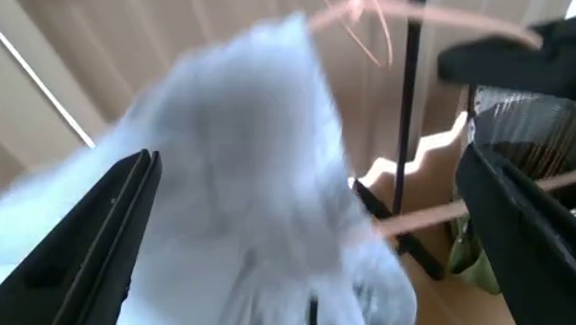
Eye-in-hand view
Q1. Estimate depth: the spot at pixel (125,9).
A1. 60.5cm.

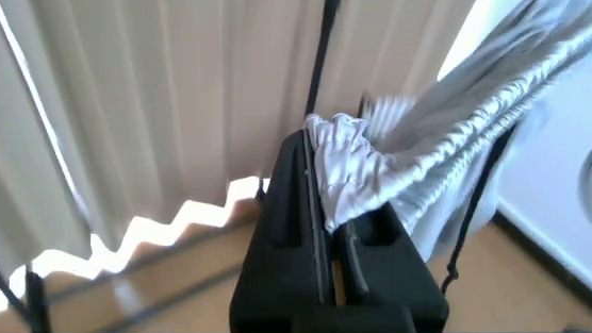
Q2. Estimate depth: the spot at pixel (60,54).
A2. 66.5cm.

